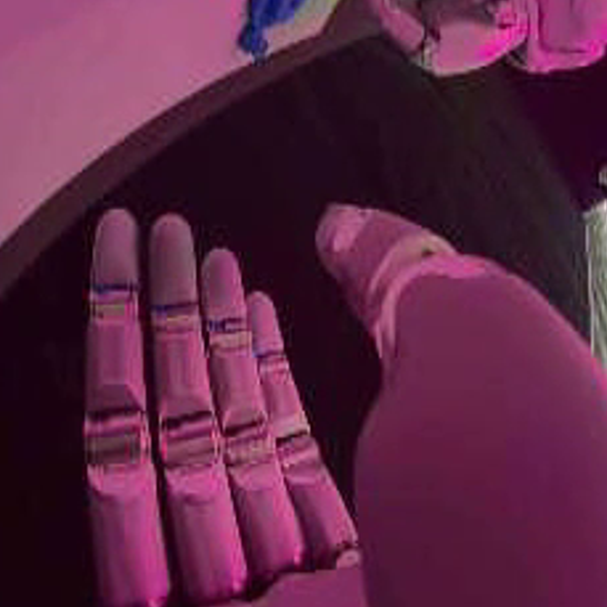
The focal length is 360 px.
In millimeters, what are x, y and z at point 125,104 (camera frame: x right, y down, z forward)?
(-120, -106, 214)

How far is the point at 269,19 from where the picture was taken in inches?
10.15

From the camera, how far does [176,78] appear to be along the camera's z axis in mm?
243

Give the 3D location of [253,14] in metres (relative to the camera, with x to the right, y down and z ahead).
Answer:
(-0.044, -0.177, 0.246)

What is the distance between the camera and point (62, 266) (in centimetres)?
23.9

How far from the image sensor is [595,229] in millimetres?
2353

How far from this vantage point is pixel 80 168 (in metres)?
0.215

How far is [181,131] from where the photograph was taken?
323 millimetres

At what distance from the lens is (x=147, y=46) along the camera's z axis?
19.1 centimetres

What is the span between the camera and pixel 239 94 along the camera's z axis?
0.381 m

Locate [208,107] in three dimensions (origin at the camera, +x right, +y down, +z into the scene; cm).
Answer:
(-10.0, -15.9, 34.4)

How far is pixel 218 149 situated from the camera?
0.355 meters
